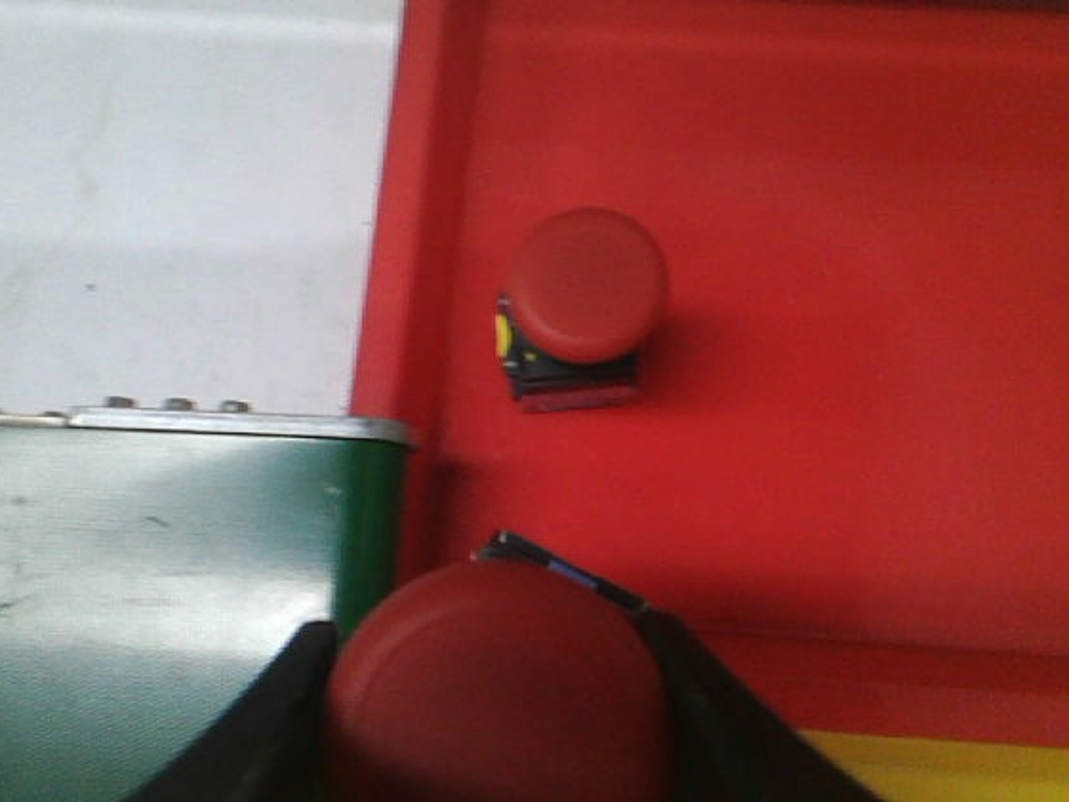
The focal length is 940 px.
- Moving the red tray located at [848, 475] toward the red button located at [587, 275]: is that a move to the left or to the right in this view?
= left
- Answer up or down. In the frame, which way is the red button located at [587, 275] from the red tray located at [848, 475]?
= up
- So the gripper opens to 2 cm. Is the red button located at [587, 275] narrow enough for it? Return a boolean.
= false
